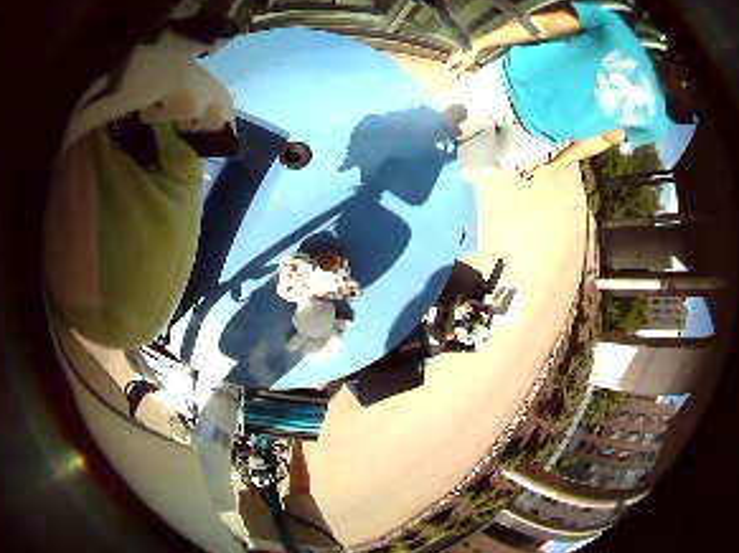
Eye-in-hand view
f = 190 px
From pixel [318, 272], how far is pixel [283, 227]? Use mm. 133 millimeters
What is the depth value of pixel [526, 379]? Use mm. 2709 millimeters
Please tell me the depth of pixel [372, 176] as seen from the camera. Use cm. 43.7 centimeters
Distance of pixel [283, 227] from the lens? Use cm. 37.8 centimeters
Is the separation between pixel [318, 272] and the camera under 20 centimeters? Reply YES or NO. NO
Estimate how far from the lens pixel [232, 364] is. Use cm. 36.4 centimeters
